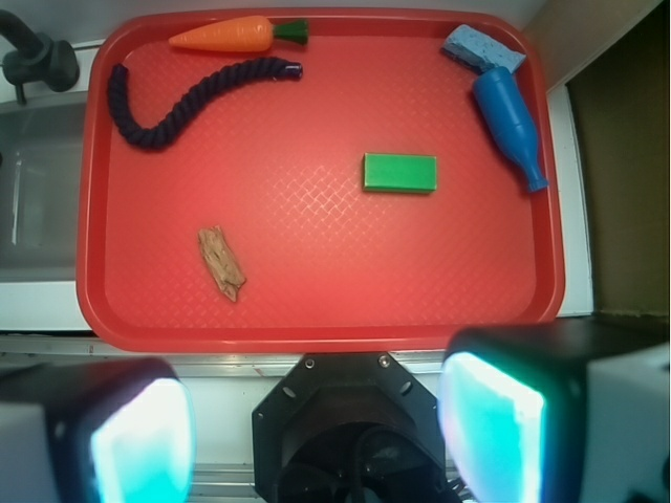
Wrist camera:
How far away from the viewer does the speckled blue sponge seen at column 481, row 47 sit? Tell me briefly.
Estimated at 11.6 inches.
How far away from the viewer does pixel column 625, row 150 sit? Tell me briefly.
Estimated at 10.4 inches.
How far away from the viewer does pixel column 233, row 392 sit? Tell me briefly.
Estimated at 11.4 inches.
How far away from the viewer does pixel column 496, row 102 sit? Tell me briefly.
Estimated at 11.2 inches.
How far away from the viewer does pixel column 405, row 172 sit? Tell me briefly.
Estimated at 11.4 inches.
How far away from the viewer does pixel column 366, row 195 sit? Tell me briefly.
Estimated at 12.0 inches.
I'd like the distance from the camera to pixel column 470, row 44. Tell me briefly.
The depth is 11.6 inches.
